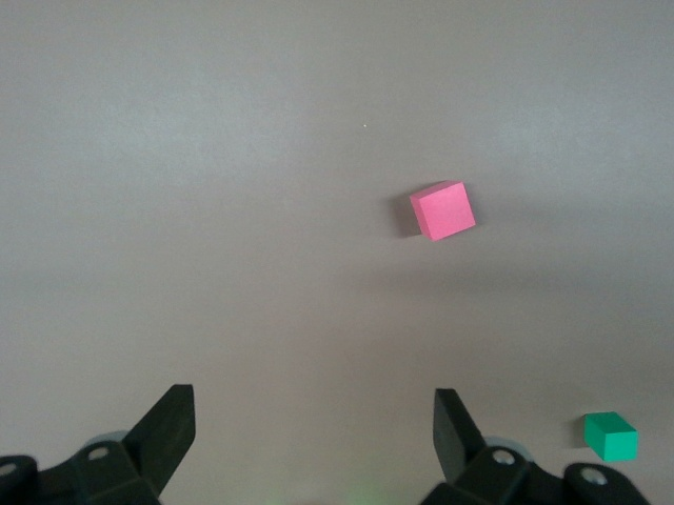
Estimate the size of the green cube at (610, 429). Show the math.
Actual span ≈ 7.4 cm
Opposite edges: (609, 411), (612, 462)
Span in the image = √((612 − 609)² + (462 − 411)²) = 51 px
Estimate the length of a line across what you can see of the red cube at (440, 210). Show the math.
Actual span ≈ 7.0 cm
Opposite edges: (416, 219), (469, 201)
Span in the image = √((469 − 416)² + (219 − 201)²) = 56 px
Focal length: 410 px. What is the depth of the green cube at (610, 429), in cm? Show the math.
Distance from the camera = focal length × actual span ÷ span in the image = 410 × 7.4 ÷ 51 = 59.5 cm
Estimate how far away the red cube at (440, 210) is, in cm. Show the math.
Distance from the camera = focal length × actual span ÷ span in the image = 410 × 7.0 ÷ 56 = 51.2 cm
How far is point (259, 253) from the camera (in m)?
0.583
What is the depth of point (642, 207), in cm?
58.2
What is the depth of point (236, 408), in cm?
63.7
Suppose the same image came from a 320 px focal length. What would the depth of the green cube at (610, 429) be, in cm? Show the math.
Distance from the camera = focal length × actual span ÷ span in the image = 320 × 7.4 ÷ 51 = 46.4 cm
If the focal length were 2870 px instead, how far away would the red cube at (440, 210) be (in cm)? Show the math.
Distance from the camera = focal length × actual span ÷ span in the image = 2870 × 7.0 ÷ 56 = 358.8 cm
